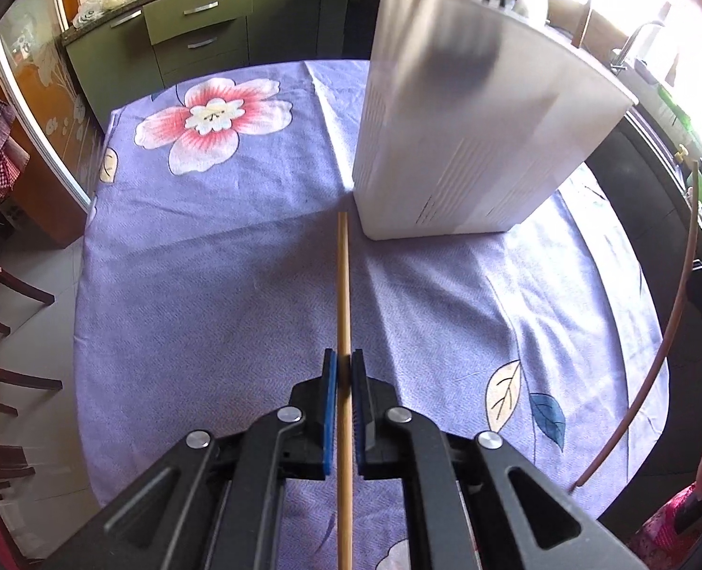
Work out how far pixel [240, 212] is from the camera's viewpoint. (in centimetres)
Somewhere near 18.9cm.
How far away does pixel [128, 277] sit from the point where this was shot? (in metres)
It's about 0.159m away.
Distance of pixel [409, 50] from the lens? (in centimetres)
Close to 7.4cm.
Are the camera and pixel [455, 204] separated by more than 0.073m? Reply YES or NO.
YES
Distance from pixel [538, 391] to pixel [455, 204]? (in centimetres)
Roughly 14.4cm.
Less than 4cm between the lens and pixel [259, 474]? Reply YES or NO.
NO
